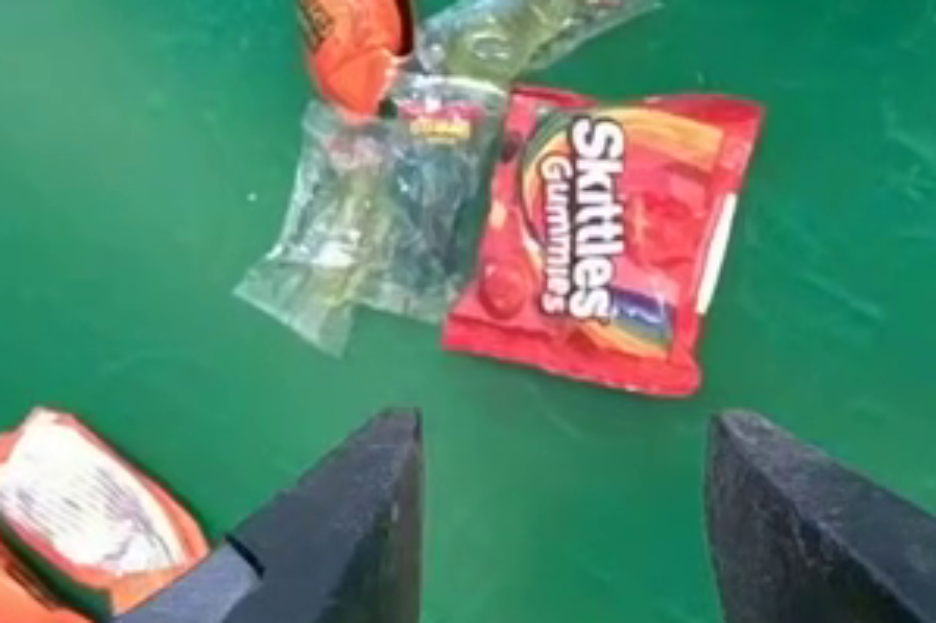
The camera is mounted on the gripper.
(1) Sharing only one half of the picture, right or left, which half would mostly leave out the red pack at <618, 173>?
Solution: Left
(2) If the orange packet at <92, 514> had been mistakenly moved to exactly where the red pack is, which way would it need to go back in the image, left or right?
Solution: Left
